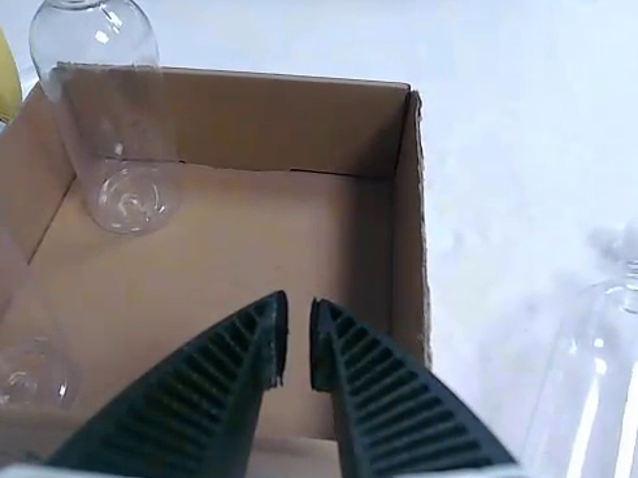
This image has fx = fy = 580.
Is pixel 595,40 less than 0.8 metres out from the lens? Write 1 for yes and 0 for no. 1
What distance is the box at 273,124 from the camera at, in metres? 0.265 metres
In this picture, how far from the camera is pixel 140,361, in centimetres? 22.2 centimetres
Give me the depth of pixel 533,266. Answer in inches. 10.3 inches
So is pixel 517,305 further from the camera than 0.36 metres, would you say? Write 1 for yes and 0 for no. 0
